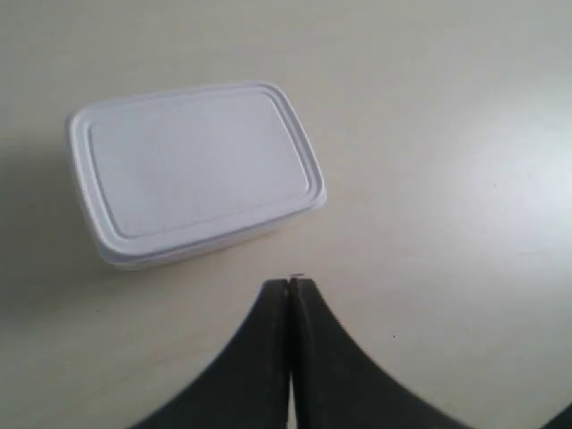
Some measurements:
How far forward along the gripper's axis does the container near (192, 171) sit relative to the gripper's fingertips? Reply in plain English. The container: 22.5 centimeters.
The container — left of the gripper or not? Yes
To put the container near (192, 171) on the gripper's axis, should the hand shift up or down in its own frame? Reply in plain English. The gripper should go down.
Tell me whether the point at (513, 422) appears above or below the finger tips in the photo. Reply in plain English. The point at (513, 422) appears below the finger tips in the photo.
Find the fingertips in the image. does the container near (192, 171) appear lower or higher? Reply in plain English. The container near (192, 171) is higher in the image.
